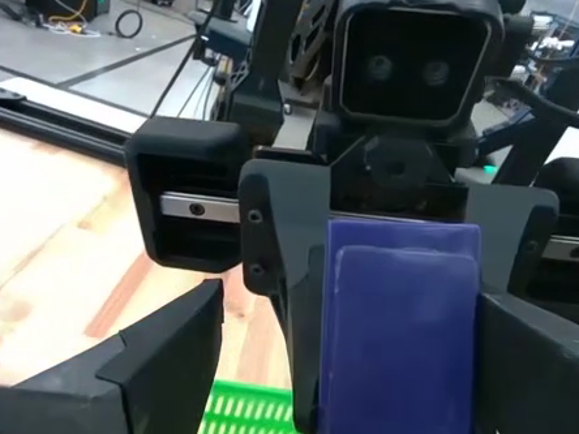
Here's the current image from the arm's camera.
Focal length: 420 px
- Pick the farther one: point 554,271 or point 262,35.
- point 262,35
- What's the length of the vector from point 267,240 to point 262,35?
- 394 millimetres
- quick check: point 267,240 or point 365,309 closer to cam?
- point 365,309
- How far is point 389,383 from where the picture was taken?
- 82 millimetres
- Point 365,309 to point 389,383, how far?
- 15 millimetres
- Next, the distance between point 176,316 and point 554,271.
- 146 millimetres
